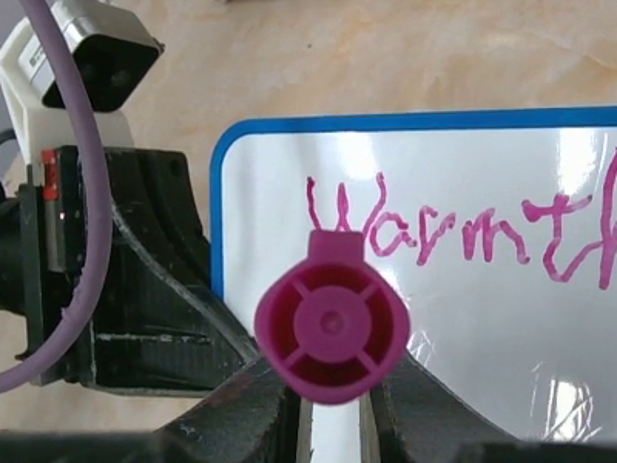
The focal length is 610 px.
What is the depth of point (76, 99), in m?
0.176
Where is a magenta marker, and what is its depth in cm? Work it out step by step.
Pixel: (330, 324)
Endpoints: (267, 356), (386, 282)
Apparent span = √((386 − 267)² + (356 − 282)²) = 140 px
True span ≈ 1.7 cm
Distance from the camera = focal length × true span ÷ apparent span = 610 × 1.7 ÷ 140 = 7.4 cm
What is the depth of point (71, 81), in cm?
17.6
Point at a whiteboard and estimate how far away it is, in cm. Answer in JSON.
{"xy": [614, 273], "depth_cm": 16.8}
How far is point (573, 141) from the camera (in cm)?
17.2
